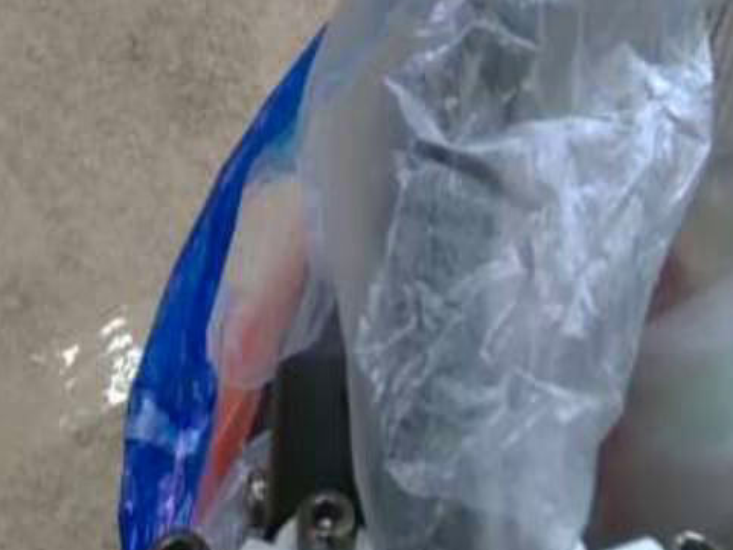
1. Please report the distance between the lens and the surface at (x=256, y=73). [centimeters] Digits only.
56.9
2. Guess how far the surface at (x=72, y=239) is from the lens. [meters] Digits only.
0.460
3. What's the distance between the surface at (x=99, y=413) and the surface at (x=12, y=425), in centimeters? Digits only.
4.9
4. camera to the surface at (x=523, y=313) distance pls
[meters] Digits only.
0.100
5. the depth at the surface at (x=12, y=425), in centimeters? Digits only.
40.7
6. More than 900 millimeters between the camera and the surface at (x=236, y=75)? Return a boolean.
False
